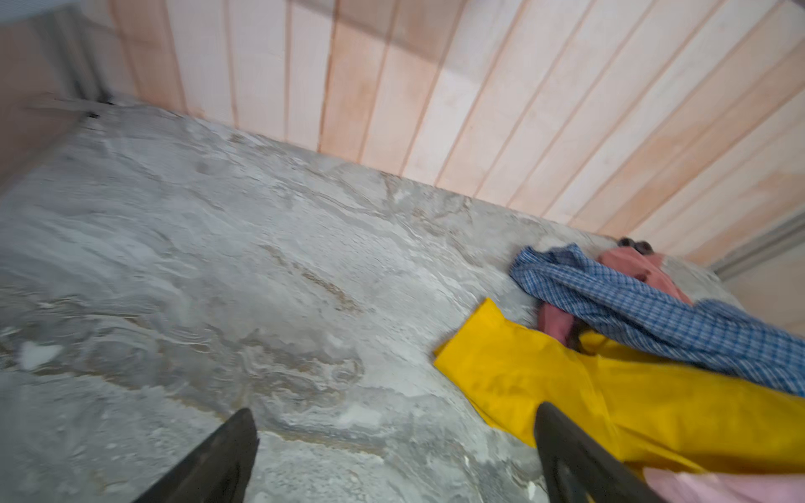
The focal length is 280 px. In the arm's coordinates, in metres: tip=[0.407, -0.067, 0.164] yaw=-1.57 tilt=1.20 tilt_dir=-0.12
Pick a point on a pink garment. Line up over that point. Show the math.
Pink garment: at (669, 483)
Spot straight below the gripper: (329, 476)
Error right in the picture ≈ 0.211 m
Error up in the picture ≈ -0.008 m
Picture right, in the arm's axes = (cos(yaw), sin(yaw)) = (cos(-1.57), sin(-1.57)) = (0.001, -1.000)
Picture up, in the arm's axes = (-sin(yaw), cos(yaw)) = (1.000, 0.001)
Move = error right * picture right + error up * picture up = 0.211 * (0.001, -1.000) + (-0.008) * (1.000, 0.001) = (-0.008, -0.211) m
New position = tip + move = (0.407, -0.067) + (-0.008, -0.211) = (0.399, -0.278) m
Distance to move = sqrt((-0.008)^2 + (-0.211)^2) = 0.211 m
Lined up before the move (within 0.02 m)? 0.211 >= 0.02, so no
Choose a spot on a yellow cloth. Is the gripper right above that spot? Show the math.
Yellow cloth: at (680, 418)
Spot straight below the gripper: (329, 476)
Error right in the picture ≈ 0.252 m
Error up in the picture ≈ 0.029 m
Picture right, in the arm's axes = (cos(yaw), sin(yaw)) = (cos(-1.57), sin(-1.57)) = (0.001, -1.000)
Picture up, in the arm's axes = (-sin(yaw), cos(yaw)) = (1.000, 0.001)
Move = error right * picture right + error up * picture up = 0.252 * (0.001, -1.000) + 0.029 * (1.000, 0.001) = (0.029, -0.252) m
New position = tip + move = (0.407, -0.067) + (0.029, -0.252) = (0.436, -0.319) m
Distance to move = sqrt(0.029^2 + (-0.252)^2) = 0.254 m
Lined up (within 0.02 m)? 0.254 >= 0.02, so no
